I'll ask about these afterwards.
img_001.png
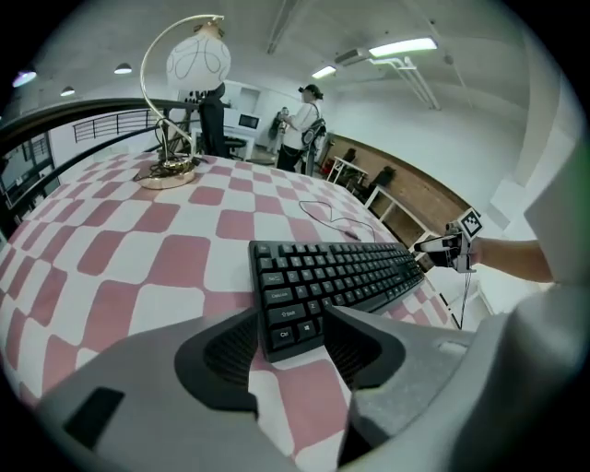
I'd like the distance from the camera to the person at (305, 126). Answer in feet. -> Maybe 5.1 feet.
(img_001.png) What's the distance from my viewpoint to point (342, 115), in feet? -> Approximately 13.0 feet.
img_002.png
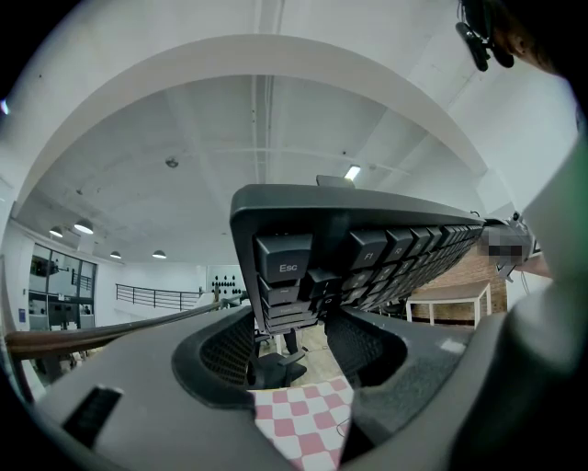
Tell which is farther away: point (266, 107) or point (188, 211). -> Point (188, 211) is deeper.
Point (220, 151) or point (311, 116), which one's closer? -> That's point (311, 116).
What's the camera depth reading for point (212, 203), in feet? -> Around 11.1 feet.
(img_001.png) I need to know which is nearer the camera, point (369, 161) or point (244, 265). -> Should be point (244, 265).
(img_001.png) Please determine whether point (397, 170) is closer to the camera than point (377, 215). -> Yes
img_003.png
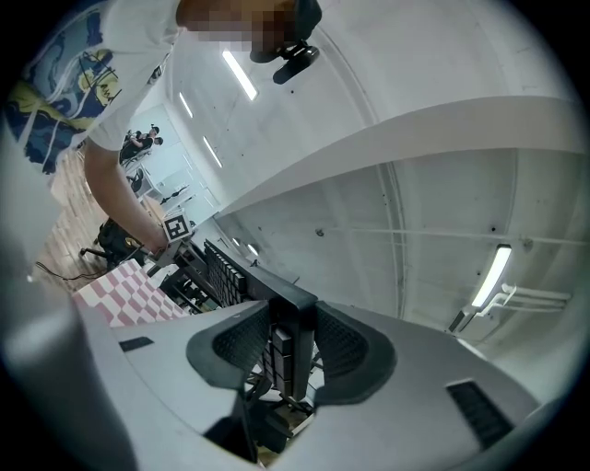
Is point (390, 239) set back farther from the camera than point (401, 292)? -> No
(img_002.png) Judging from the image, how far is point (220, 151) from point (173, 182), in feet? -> About 5.1 feet, straight-line.
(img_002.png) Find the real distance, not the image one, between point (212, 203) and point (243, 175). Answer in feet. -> Around 4.5 feet.
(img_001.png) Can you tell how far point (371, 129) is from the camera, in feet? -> Roughly 9.9 feet.
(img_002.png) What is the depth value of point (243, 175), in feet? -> I'd estimate 8.9 feet.
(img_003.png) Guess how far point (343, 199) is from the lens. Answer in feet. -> I'd say 8.2 feet.
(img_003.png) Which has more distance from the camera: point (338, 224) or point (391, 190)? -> It's point (338, 224).
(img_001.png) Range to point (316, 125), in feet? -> I'd estimate 5.0 feet.
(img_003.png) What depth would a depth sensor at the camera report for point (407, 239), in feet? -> The depth is 6.7 feet.
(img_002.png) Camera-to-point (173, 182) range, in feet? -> The camera is 8.0 feet from point (173, 182).
